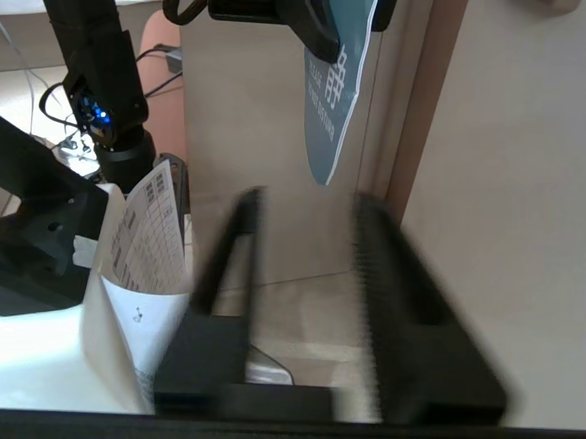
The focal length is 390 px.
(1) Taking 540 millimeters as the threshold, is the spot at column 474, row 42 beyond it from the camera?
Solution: no
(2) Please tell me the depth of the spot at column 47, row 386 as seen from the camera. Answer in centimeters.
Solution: 20.6 centimeters
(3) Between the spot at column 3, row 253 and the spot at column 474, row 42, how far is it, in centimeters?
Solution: 42.3 centimeters
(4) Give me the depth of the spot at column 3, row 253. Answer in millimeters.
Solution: 179 millimeters
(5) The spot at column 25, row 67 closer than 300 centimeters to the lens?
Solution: yes
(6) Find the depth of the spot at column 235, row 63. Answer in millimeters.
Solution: 647 millimeters
